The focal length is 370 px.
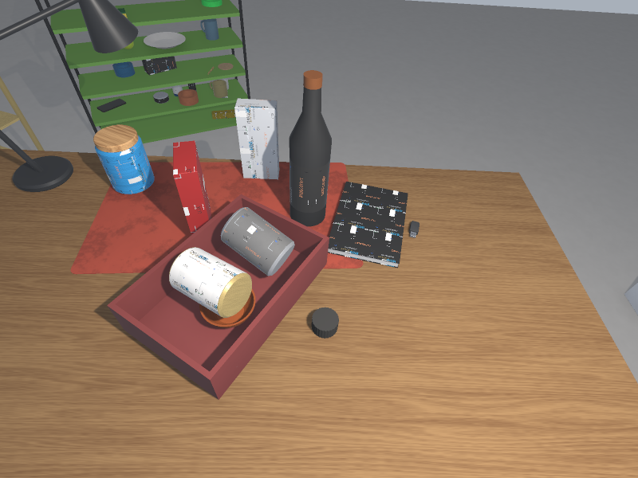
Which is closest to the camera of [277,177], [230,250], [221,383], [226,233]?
[221,383]

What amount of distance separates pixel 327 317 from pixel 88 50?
6.928 ft

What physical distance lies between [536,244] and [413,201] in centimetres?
26.6

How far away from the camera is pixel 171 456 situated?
484 mm

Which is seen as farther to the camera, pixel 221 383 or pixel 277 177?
pixel 277 177

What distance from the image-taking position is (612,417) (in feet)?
1.79

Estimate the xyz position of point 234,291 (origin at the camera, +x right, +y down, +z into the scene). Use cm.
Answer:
(-12.4, 7.8, 54.6)

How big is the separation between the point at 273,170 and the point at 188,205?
9.91 inches

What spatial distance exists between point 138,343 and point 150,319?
41mm

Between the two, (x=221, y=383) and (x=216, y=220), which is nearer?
(x=221, y=383)

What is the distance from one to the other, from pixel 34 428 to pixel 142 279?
233 mm

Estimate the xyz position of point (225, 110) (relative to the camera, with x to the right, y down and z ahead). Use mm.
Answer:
(-616, -847, 2441)

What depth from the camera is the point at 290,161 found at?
0.68 meters

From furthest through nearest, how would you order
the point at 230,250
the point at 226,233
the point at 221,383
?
the point at 230,250
the point at 226,233
the point at 221,383

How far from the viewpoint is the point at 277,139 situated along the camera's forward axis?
80.0 centimetres

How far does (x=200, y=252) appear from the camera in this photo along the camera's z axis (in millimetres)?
581

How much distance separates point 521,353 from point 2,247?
945mm

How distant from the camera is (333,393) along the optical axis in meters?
0.55

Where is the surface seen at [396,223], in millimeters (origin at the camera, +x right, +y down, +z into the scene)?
(162, -32, 772)

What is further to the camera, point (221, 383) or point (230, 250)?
point (230, 250)

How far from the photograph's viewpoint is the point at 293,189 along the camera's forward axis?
0.72 metres

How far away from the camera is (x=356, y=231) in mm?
750

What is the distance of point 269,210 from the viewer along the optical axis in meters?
0.69
